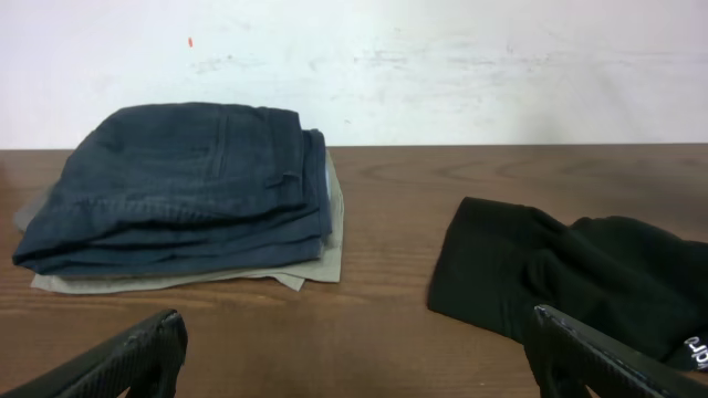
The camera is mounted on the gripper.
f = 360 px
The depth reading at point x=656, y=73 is five hundred seventy-seven millimetres.
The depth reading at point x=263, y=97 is five hundred sixty-three millimetres.
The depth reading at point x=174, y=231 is three hundred six millimetres.
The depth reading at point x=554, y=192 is four hundred eighty-eight millimetres.
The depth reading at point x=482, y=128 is six hundred seven millimetres.
